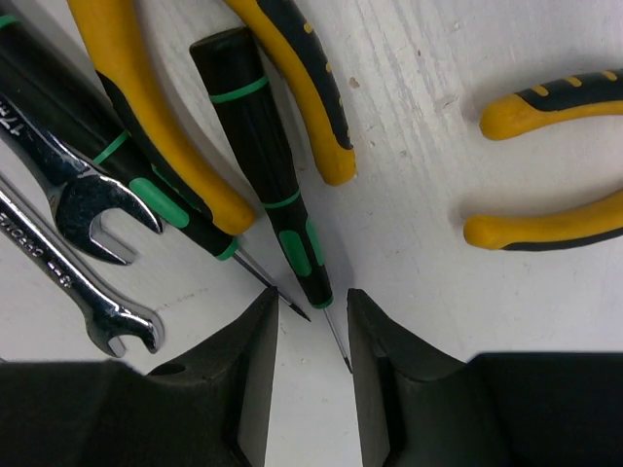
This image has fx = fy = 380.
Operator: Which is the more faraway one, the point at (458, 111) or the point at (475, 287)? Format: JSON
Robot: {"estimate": "point at (475, 287)"}
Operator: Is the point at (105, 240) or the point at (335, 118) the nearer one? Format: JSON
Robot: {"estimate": "point at (335, 118)"}
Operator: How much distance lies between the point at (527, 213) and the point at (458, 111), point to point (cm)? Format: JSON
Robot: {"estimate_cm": 5.0}
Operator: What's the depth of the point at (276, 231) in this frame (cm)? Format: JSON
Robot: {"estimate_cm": 12.6}
